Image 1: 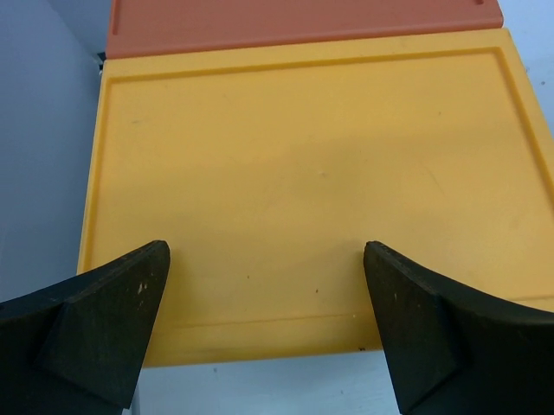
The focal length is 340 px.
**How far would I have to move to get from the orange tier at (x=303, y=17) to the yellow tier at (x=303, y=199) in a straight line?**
approx. 4.5 in

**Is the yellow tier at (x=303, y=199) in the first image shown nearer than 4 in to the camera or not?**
nope

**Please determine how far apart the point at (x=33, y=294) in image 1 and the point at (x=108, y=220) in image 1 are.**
approx. 3.1 in

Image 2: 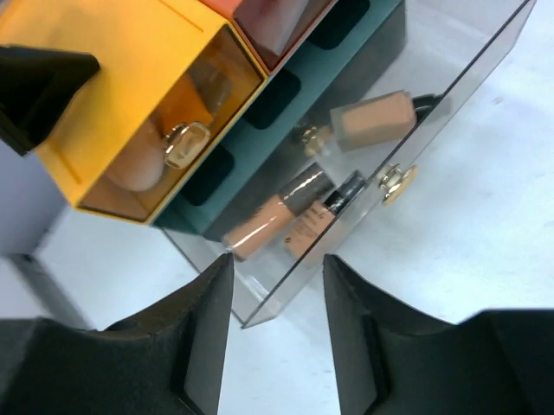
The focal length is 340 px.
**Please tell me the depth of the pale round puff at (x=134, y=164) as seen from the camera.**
approx. 9.5 in

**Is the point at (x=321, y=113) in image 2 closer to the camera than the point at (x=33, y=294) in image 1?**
nope

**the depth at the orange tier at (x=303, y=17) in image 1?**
approx. 7.8 in

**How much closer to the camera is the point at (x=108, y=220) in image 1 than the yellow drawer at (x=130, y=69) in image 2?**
3.0 in

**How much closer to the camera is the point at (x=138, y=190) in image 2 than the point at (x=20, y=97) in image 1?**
2.7 in

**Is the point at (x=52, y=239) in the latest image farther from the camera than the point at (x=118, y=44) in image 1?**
yep

